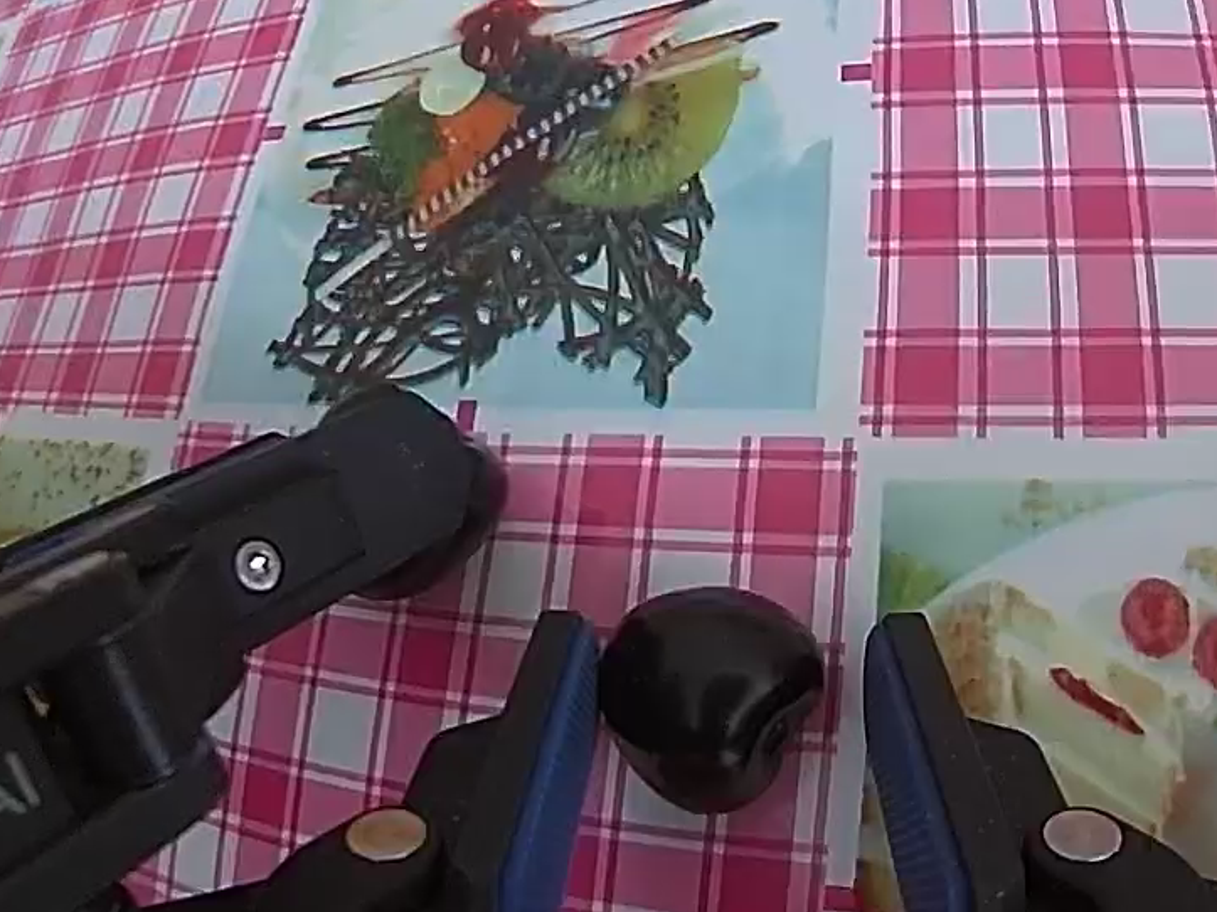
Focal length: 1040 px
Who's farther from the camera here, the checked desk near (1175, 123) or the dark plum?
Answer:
The checked desk.
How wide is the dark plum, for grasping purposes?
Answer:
Roughly 2.5 cm.
